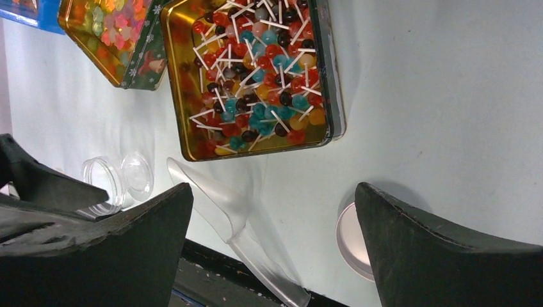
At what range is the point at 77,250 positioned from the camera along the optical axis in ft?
0.213

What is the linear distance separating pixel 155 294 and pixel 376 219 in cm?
9.3

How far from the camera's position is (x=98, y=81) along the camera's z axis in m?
0.451

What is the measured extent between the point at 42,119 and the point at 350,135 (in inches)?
24.49

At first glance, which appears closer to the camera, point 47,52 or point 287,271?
point 287,271

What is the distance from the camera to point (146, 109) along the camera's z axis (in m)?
0.405

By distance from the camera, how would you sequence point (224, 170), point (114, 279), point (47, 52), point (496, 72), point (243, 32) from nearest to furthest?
point (114, 279) → point (496, 72) → point (243, 32) → point (224, 170) → point (47, 52)

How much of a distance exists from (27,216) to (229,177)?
19.4cm

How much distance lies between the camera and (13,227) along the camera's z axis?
0.755ft

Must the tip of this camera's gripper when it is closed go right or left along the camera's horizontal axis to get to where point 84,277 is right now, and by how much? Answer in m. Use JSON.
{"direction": "left", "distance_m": 0.045}

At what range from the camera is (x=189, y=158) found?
0.307 metres

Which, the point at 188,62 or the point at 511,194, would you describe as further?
the point at 188,62

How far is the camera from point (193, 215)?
386 mm

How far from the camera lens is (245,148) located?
317mm

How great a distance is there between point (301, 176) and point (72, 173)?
481mm

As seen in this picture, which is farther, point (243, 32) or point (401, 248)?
point (243, 32)

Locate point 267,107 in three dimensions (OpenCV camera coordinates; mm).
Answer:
(-6, -50, 293)

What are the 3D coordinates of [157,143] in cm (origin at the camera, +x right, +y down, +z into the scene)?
(-17.1, -1.5, 40.3)

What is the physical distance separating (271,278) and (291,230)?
7.0 cm

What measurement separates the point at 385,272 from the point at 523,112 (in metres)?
0.191

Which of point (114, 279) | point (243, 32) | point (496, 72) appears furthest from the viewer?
point (243, 32)

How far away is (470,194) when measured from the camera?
0.228 metres

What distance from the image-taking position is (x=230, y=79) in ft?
1.032

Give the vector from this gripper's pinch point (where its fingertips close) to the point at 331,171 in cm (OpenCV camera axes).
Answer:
(6.0, 0.0, 13.3)

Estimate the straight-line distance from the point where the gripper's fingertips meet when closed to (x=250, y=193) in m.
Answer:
0.190

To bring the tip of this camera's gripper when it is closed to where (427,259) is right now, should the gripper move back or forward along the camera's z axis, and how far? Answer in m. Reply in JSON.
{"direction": "back", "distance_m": 0.071}

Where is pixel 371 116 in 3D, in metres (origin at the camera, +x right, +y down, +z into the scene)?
(0.092, -0.036, 0.258)
